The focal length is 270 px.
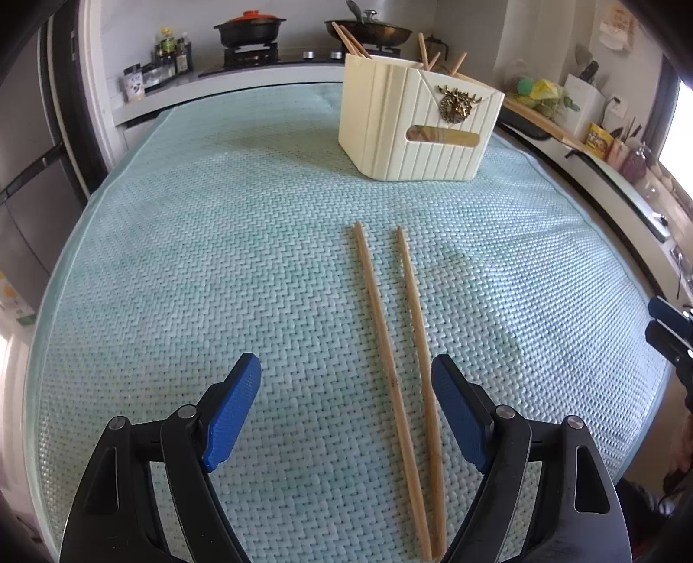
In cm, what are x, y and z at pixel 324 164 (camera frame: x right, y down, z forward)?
(-2.2, -13.8, 28.0)

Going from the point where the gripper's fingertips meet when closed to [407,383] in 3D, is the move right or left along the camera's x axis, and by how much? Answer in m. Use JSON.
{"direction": "right", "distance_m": 0.036}

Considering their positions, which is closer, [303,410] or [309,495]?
[309,495]

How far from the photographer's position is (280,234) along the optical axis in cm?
20.5

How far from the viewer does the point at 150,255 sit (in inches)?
7.19

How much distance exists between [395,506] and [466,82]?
32.6 centimetres

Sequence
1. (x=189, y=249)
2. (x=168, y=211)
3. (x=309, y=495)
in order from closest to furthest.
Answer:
(x=309, y=495), (x=189, y=249), (x=168, y=211)

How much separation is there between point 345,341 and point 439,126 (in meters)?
0.22

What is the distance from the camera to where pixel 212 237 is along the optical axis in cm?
19.9

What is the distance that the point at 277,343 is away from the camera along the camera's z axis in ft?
0.49

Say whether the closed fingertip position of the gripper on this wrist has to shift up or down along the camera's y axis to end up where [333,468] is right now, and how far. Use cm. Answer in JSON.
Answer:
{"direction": "down", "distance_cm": 5.4}

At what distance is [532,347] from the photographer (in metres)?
0.16

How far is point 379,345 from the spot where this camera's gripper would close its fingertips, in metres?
0.03

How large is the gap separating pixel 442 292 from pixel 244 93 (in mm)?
644

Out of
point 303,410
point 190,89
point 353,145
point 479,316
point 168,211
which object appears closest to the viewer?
point 303,410

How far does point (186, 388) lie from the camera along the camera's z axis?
0.13 m

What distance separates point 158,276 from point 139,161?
0.28 m

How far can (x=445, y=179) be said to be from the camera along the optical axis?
281 millimetres

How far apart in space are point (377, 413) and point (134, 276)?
20.5cm

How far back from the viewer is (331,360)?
0.15 metres

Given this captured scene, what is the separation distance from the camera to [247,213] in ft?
0.72

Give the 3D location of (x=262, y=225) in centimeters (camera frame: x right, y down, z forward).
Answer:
(-6.7, -5.0, 21.0)

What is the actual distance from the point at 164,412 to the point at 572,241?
0.44m

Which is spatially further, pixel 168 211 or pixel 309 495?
pixel 168 211

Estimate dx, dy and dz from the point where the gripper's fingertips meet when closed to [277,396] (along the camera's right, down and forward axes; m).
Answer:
(-0.035, 0.024, 0.001)

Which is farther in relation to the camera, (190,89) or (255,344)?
(190,89)

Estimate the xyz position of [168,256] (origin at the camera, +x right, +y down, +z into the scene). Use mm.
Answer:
(-142, -25, 183)
